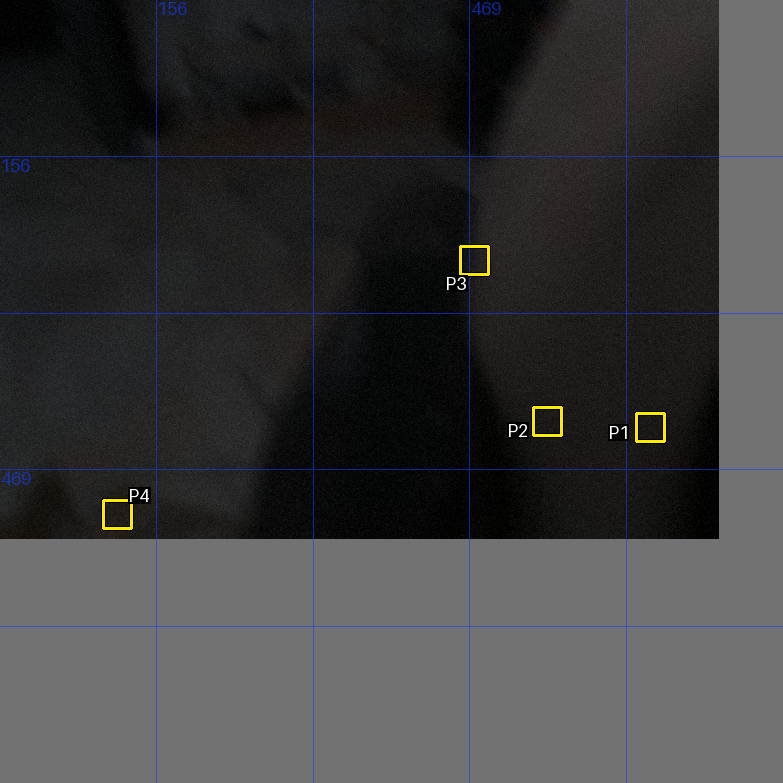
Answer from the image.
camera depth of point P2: 6 cm
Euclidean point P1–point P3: 2 cm
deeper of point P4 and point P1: point P4
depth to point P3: 6 cm
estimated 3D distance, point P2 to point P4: 126 cm
